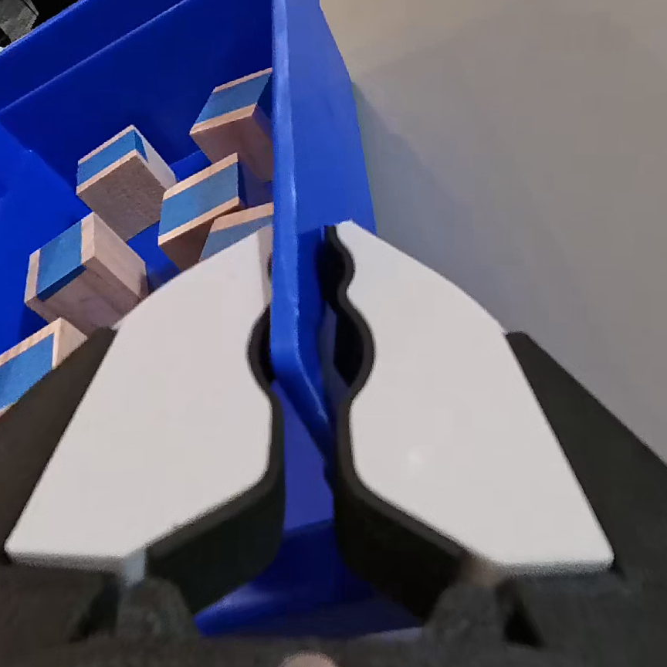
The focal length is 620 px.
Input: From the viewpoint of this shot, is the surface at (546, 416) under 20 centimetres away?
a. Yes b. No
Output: a
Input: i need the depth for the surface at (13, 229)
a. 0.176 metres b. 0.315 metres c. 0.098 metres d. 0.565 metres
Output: b
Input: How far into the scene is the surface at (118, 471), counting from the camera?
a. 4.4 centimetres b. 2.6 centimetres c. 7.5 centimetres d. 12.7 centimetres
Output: c
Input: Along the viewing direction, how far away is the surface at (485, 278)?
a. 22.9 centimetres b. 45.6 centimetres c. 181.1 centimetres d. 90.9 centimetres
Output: a
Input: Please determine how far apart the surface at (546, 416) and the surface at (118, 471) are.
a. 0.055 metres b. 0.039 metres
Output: a
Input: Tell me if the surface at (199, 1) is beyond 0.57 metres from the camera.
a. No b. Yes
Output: a
